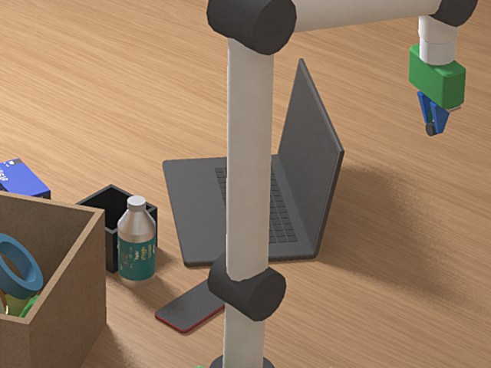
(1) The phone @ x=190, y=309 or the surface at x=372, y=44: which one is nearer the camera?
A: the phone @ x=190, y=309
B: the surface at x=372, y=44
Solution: A
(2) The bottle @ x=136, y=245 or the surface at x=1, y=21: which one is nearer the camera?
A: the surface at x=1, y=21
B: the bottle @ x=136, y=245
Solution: B
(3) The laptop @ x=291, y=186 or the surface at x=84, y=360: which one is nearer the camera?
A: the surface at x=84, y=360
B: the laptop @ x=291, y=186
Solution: A
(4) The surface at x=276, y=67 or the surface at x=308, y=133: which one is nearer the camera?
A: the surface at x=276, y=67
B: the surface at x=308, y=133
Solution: B
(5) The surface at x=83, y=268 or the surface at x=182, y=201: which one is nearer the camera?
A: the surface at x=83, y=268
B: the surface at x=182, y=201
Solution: A
